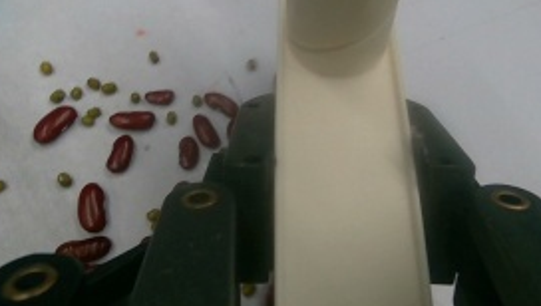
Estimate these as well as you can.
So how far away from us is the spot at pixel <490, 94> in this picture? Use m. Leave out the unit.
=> 0.236
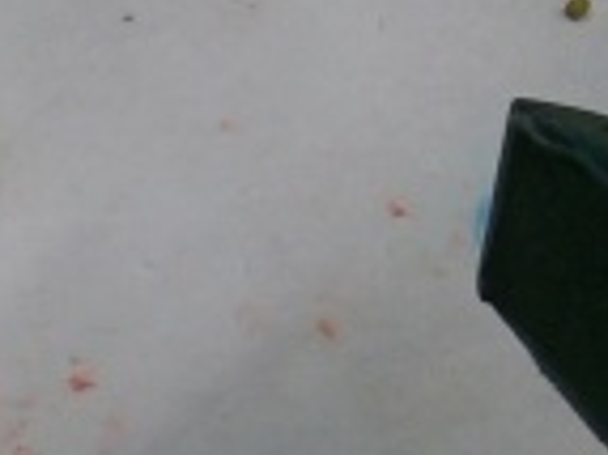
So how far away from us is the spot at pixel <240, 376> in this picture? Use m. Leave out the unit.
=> 0.168
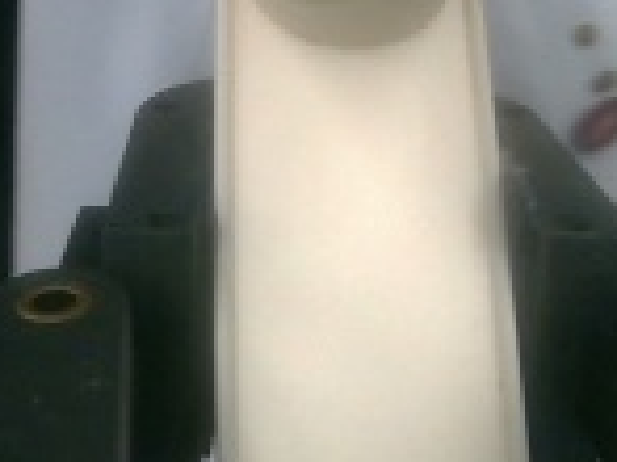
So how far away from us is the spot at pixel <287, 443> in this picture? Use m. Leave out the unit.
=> 0.080
